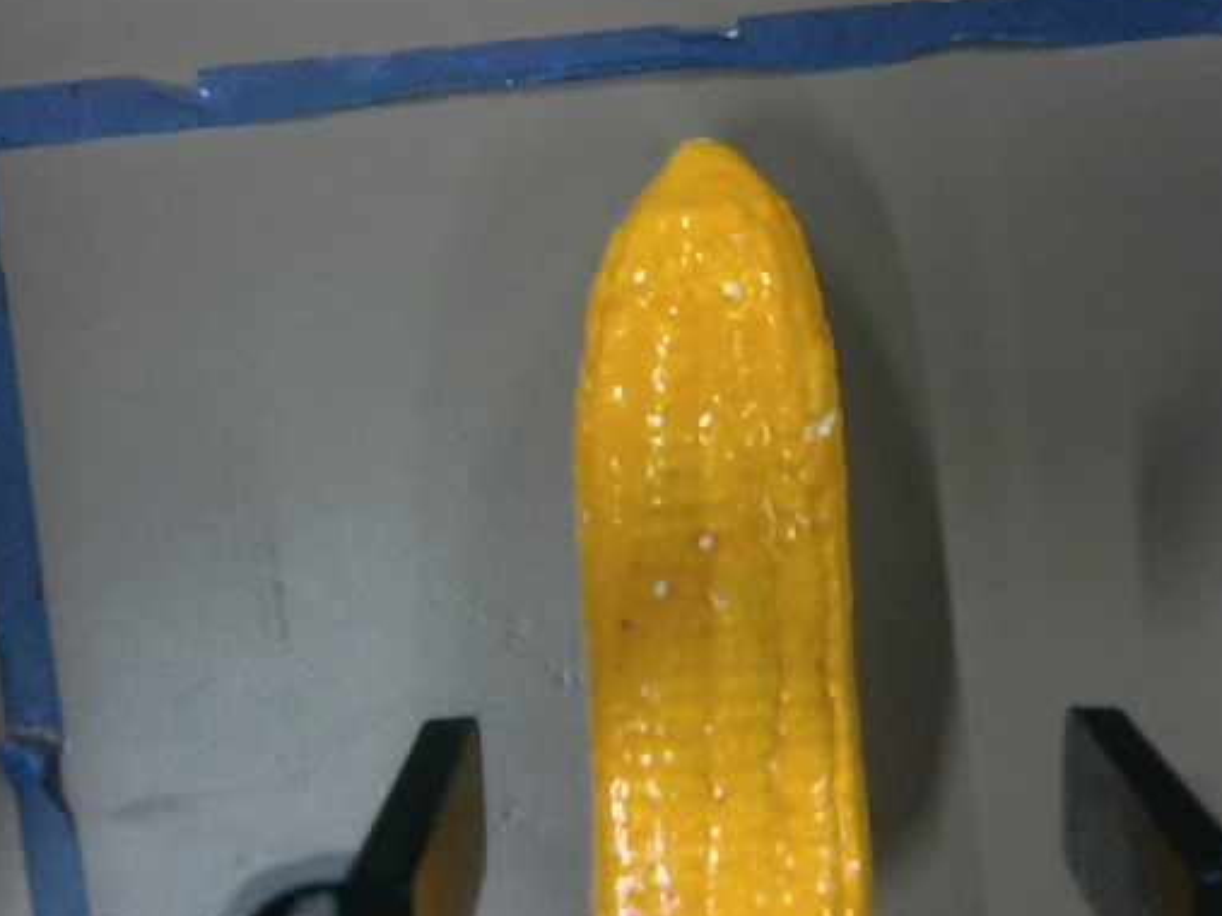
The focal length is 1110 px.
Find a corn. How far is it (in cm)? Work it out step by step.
Position in the image: (709, 456)
Opposite edges: (582, 542), (844, 530)
Size in pixels = √((844 - 582)² + (542 - 530)²) = 262 px
Actual size ≈ 3.6 cm
Distance from the camera = focal length · actual size / size in pixels = 1110 · 3.6 / 262 = 15.3 cm
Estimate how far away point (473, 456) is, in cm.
18.6
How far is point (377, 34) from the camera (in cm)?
18.1
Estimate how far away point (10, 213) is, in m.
0.184
